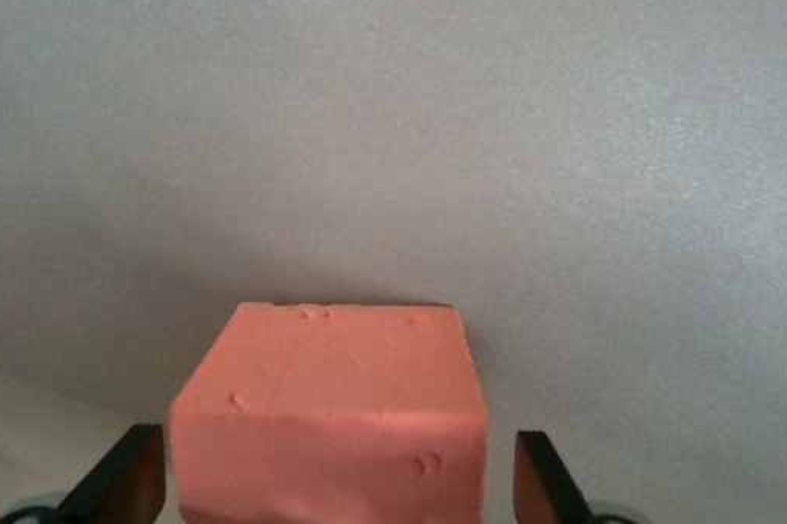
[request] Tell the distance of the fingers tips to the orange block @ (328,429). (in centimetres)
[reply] 5.6 cm.
